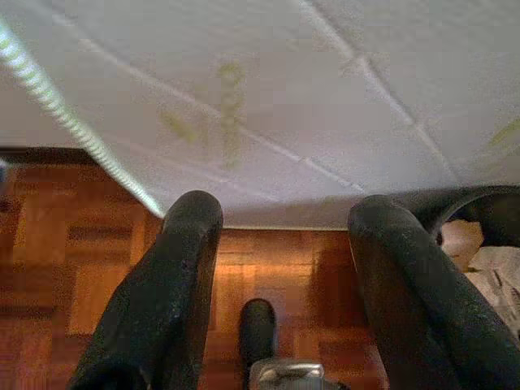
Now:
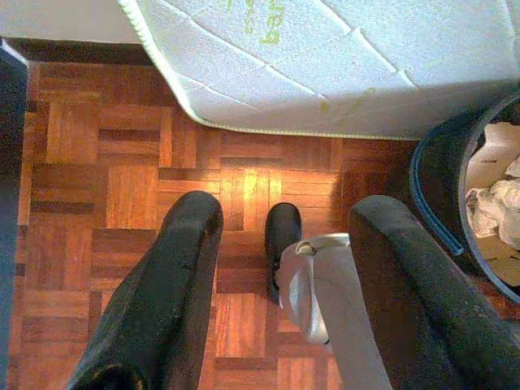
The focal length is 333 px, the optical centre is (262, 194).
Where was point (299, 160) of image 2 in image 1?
[271, 254]
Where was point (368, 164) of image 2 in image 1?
[342, 256]
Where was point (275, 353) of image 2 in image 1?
out of view
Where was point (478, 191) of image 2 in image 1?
hidden
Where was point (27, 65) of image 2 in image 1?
[4, 168]
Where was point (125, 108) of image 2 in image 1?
[97, 207]
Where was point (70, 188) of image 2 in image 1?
[32, 292]
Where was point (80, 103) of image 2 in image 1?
[52, 203]
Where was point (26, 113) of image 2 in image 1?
out of view
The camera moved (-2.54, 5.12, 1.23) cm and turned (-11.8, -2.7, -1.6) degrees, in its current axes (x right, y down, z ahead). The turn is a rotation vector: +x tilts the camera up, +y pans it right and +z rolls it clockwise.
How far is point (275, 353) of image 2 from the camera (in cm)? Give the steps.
In image 1: out of view, so can't triangulate
Depth by eye ≈ 64.6 cm
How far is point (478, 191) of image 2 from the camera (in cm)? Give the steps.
In image 1: hidden, so can't triangulate
Depth by eye ≈ 53.6 cm
